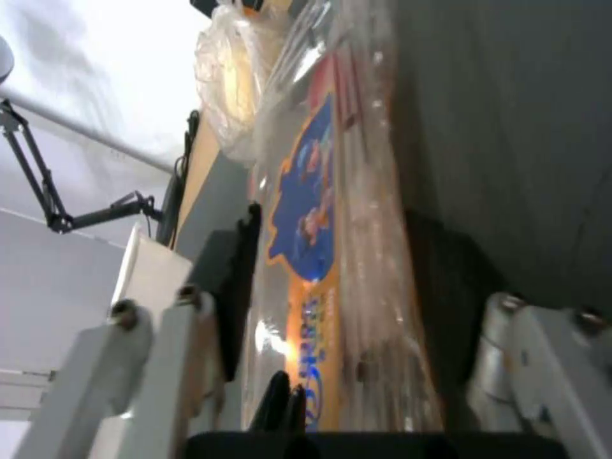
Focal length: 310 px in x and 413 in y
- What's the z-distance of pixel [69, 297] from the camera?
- 100.4 centimetres
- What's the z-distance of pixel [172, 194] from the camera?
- 73.7 centimetres
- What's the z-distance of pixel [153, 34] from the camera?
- 65.9 centimetres
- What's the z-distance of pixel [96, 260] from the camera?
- 107.9 centimetres
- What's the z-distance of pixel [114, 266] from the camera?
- 110.3 centimetres
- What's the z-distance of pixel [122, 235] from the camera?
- 109.1 centimetres
